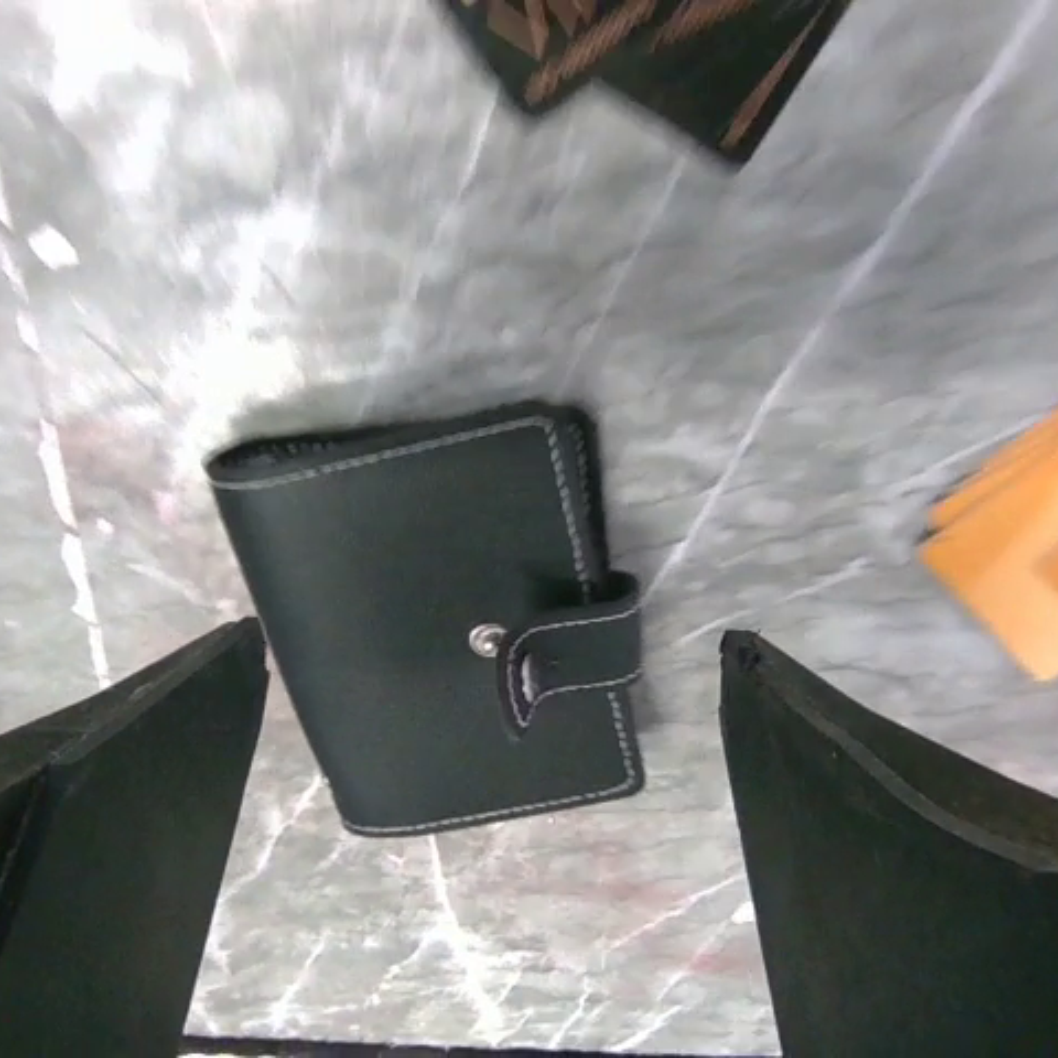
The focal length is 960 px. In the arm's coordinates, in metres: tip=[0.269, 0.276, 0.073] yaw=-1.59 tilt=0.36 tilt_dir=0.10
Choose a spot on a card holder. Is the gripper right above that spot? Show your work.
Card holder: pixel (448, 611)
Spot straight below the gripper: (503, 508)
Offset right in the picture ≈ -0.012 m
Offset up in the picture ≈ -0.025 m
Picture right, in the arm's axes = (cos(yaw), sin(yaw)) = (cos(-1.59), sin(-1.59)) = (-0.019, -1.000)
Picture up, in the arm's axes = (-sin(yaw), cos(yaw)) = (1.000, -0.019)
Move = offset right · picture right + offset up · picture up = -0.012 · (-0.019, -1.000) + (-0.025) · (1.000, -0.019) = (-0.025, 0.012) m
Target = tip + move = (0.269, 0.276) + (-0.025, 0.012) = (0.244, 0.288) m
Length of the move = √((-0.025)² + 0.012²) = 0.028 m
Lined up (within 0.02 m)? 0.028 ≥ 0.02, so no
